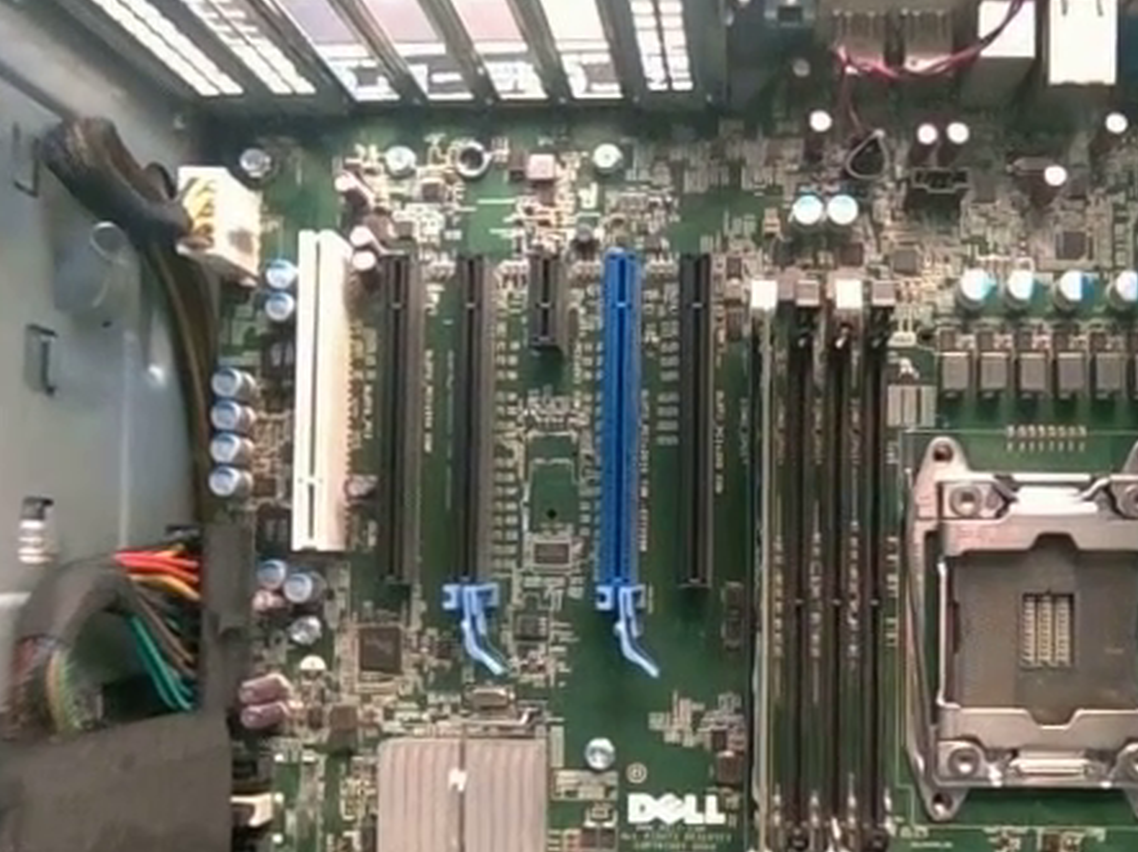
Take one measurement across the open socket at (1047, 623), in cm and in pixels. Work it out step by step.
True size ≈ 8.4 cm
Opposite edges: (1047, 474), (1047, 788)
Size in the image = 788 − 474 = 314 px
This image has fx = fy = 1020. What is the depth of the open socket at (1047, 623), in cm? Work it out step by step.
Distance = focal length × true size ÷ size in the image = 1020 × 8.4 ÷ 314 = 27.3 cm
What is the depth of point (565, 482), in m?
0.282
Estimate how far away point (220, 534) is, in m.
0.266
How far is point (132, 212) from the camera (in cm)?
23.1
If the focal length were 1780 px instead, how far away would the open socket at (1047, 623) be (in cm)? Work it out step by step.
Distance = focal length × true size ÷ size in the image = 1780 × 8.4 ÷ 314 = 47.6 cm
